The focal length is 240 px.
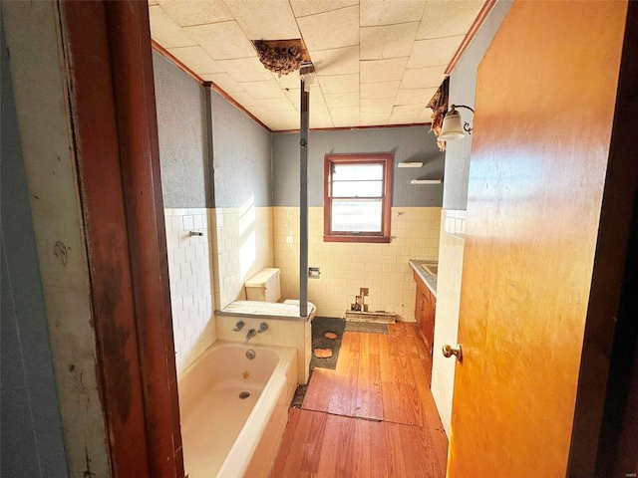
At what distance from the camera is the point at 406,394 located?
1967mm

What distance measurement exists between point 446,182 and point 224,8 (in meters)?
1.69

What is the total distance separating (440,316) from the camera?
1.77 meters

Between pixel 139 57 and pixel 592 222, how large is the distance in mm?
773

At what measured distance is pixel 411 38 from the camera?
143cm

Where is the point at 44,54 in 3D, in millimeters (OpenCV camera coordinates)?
(-327, -220, 290)

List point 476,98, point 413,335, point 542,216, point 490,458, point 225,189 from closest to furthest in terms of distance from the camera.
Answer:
point 542,216 < point 490,458 < point 476,98 < point 225,189 < point 413,335

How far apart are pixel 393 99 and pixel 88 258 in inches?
99.7

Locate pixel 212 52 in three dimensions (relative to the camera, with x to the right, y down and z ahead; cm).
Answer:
(-68, -120, 156)

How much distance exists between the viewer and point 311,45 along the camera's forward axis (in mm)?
1499

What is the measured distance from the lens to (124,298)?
356mm

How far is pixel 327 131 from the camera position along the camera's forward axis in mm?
3070

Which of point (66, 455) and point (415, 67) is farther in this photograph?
point (415, 67)

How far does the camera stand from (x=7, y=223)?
318mm

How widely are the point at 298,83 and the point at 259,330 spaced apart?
81.0 inches

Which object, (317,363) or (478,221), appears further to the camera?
(317,363)

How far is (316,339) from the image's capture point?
9.21ft

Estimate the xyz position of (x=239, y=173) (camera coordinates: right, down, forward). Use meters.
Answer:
(-0.79, -0.65, 2.41)

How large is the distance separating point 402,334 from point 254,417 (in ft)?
6.70

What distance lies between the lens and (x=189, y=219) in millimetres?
1783

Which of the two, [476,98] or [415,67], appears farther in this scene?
[415,67]

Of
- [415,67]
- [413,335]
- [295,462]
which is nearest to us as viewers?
[295,462]

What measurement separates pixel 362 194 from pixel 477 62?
1913 mm
